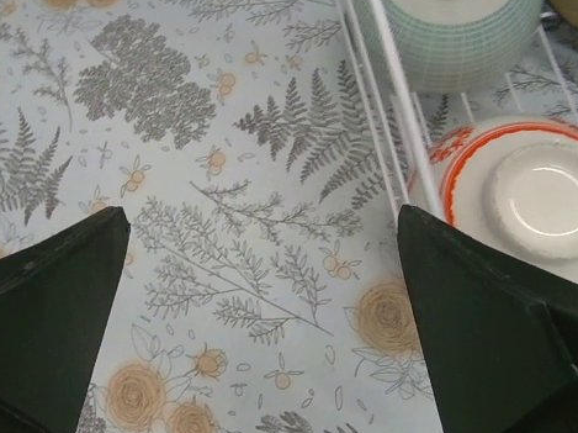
Q: To get the orange-rimmed bowl at (541, 201) out of the picture by the shortest sideways route, do I slide it left or right?
A: Right.
Q: Would the NumPy slice img[:, :img.shape[1] // 2] include the part of the orange-rimmed bowl at (541, 201)?
A: No.
